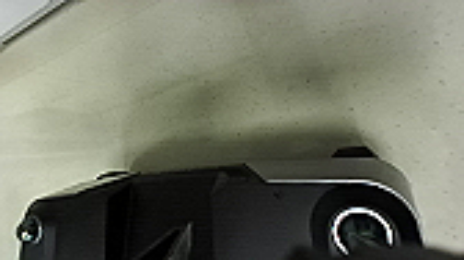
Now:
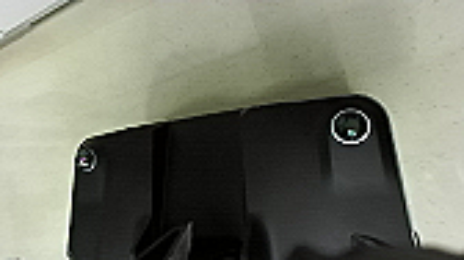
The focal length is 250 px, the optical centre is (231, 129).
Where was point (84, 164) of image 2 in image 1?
[27, 237]
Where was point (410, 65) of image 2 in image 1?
[435, 102]
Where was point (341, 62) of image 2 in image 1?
[347, 96]
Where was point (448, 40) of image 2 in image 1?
out of view
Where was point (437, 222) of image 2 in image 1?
out of view
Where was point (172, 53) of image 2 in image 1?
[151, 79]
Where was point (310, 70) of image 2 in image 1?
[310, 105]
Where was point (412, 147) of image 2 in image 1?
[439, 209]
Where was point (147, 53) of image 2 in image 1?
[124, 79]
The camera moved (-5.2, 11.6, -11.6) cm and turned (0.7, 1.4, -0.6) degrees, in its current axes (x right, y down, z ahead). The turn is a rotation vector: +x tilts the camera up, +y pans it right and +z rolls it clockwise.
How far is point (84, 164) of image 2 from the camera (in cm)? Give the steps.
In image 1: (27, 237)
Lens distortion: small
Without the rotation = (27, 237) rotated by (-0.7, -1.4, 0.6) degrees = (14, 241)
Parallax in y = 241 − 164 = 77 px
Pixels from centre = 241 − 129 = 112 px
Depth = (focal length × move down − pixels from centre × move ahead) ÷ parallax = (250 × 11.6 − 112 × (-11.6)) ÷ 77 = (2900 − (-1299.2)) ÷ 77 = 4199.2 ÷ 77 = 54.5 cm
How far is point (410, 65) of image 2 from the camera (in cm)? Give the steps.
In image 1: (435, 102)
Lens distortion: small
Without the rotation = (435, 102) rotated by (-0.7, -1.4, 0.6) degrees = (425, 108)
Parallax in y = 108 − 65 = 43 px
Pixels from centre = 108 − 129 = -21 px
Depth = (focal length × move down − pixels from centre × move ahead) ÷ parallax = (250 × 11.6 − (-21) × (-11.6)) ÷ 43 = (2900 − 243.6) ÷ 43 = 2656.4 ÷ 43 = 61.8 cm
